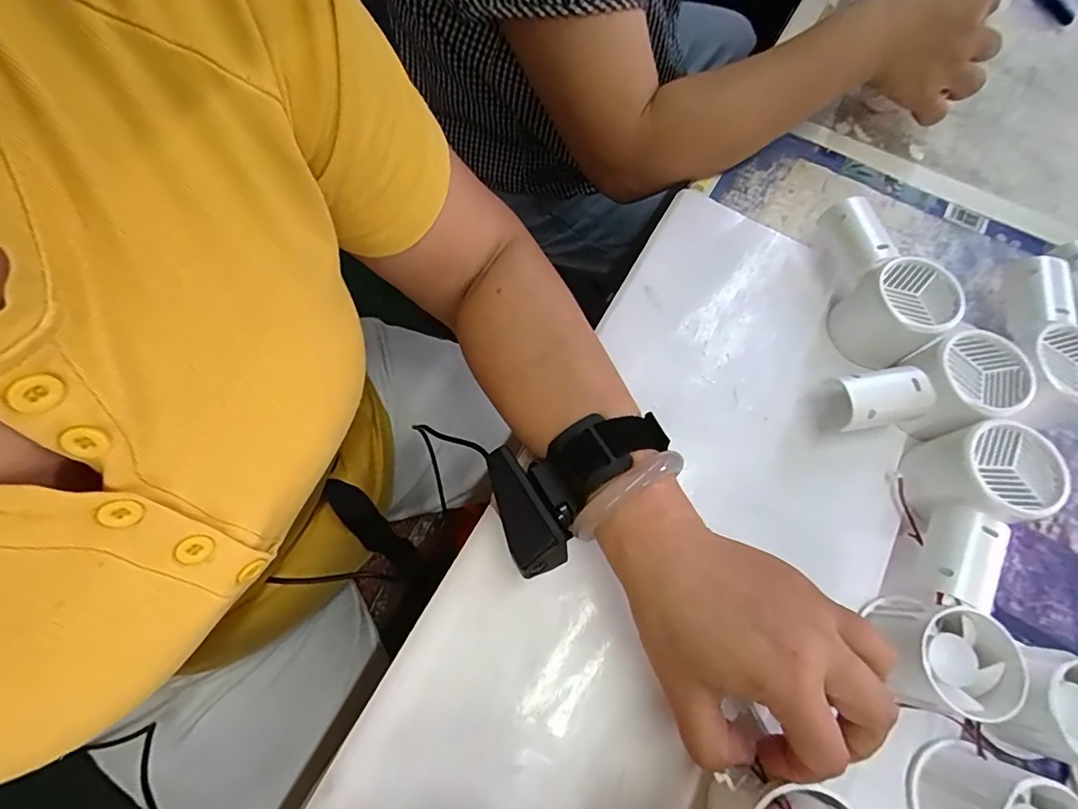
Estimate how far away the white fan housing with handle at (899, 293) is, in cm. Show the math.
Edges: (863, 197), (863, 367)
Real size: about 11.9 cm
Apparent size = 367 - 197 = 170 px
Focal length: about 500 px
Distance from the camera = focal length * real size / apparent size = 500 * 11.9 / 170 = 35.0 cm
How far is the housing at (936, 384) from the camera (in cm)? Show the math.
Edges: (839, 427), (1035, 372)
Real size: about 12.9 cm
Apparent size = sqrt((1035 - 839)^2 + (427 - 372)^2) = 204 px
Distance from the camera = focal length * real size / apparent size = 500 * 12.9 / 204 = 31.6 cm
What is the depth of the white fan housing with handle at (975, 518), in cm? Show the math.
Edges: (986, 420), (986, 613)
Real size: about 11.4 cm
Apparent size = 613 - 420 = 193 px
Distance from the camera = focal length * real size / apparent size = 500 * 11.4 / 193 = 29.5 cm
